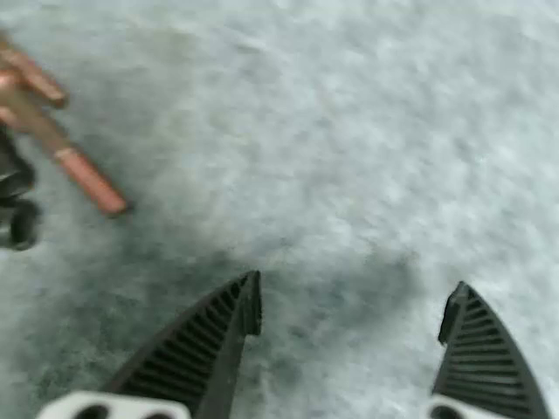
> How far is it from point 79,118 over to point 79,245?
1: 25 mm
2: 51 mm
2
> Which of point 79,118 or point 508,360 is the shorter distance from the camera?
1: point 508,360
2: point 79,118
1
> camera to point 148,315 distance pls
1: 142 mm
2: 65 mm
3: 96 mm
1
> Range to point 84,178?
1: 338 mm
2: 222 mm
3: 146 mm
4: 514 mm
3
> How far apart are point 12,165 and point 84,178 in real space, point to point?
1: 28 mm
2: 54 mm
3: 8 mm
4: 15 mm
1
